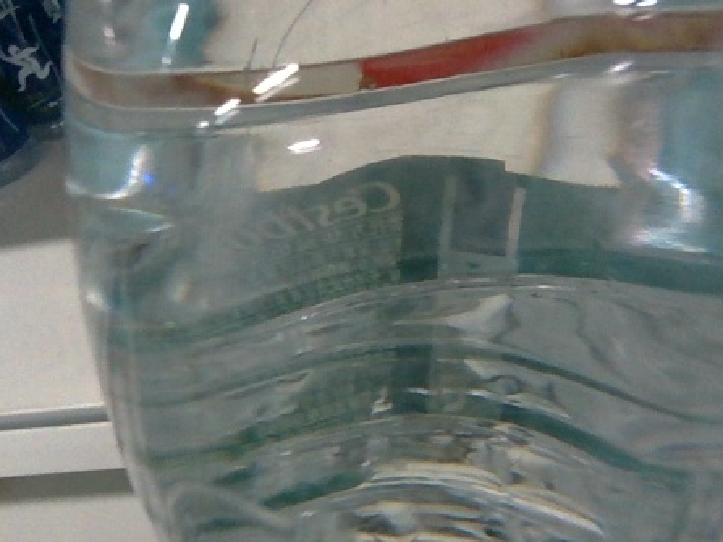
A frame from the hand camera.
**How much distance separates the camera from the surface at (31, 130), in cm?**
50.0

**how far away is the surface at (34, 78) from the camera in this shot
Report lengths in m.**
0.485

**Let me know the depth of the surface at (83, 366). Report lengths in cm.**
32.6

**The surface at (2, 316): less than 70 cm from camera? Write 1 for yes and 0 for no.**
1

